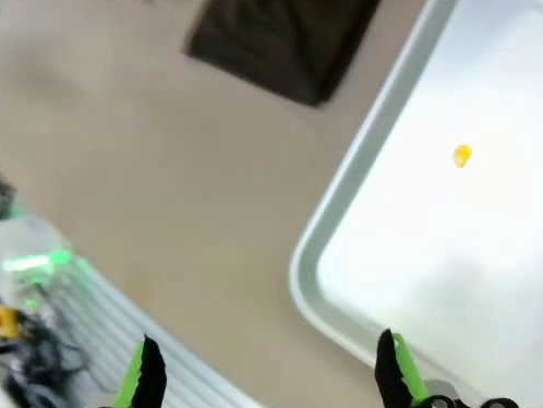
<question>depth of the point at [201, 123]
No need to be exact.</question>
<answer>0.39 metres.</answer>
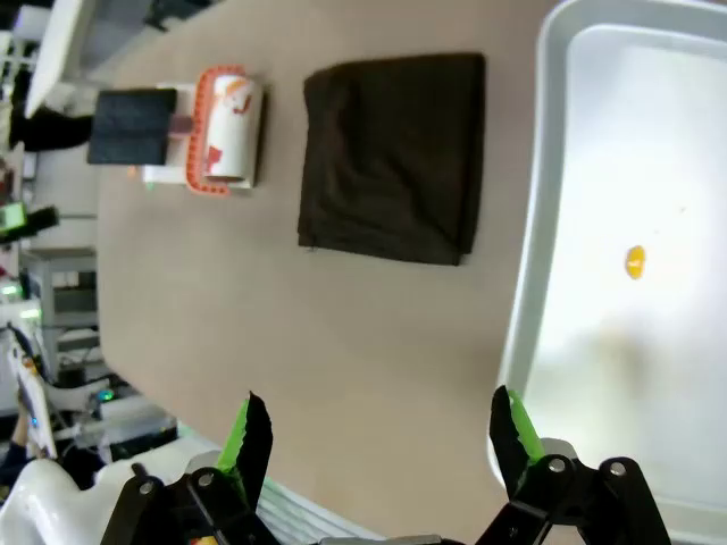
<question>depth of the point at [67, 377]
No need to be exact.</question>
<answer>1.66 metres.</answer>
